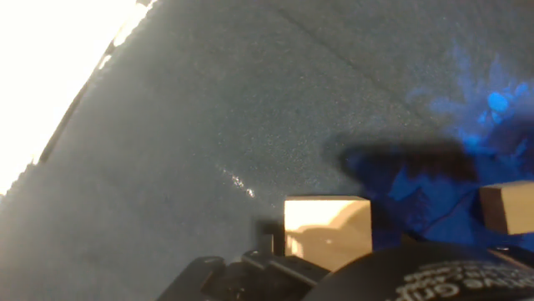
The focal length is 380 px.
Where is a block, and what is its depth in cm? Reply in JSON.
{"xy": [327, 221], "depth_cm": 21.0}
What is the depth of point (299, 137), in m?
0.26
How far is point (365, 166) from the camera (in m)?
0.26
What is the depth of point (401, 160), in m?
0.26
